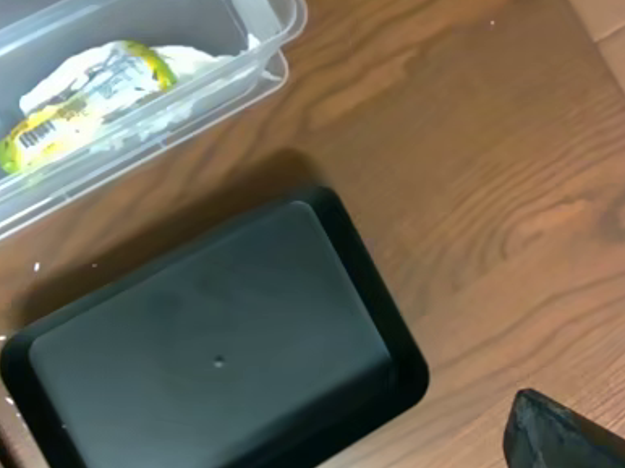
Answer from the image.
[request] How far forward must the end effector still travel before its fingertips draw even with the black tray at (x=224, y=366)? A rough figure will do.
[reply] 26 cm in the pointing direction.
